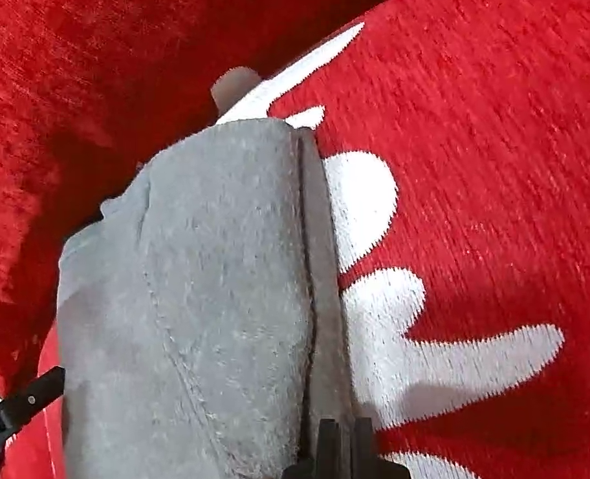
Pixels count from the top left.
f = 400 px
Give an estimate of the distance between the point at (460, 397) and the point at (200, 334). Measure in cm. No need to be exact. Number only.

11

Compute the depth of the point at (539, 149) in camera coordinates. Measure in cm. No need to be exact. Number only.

14

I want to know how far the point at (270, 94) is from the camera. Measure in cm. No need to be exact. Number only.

25

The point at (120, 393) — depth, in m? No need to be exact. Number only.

0.20

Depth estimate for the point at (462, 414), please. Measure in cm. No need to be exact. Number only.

13

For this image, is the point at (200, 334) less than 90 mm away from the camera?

No.

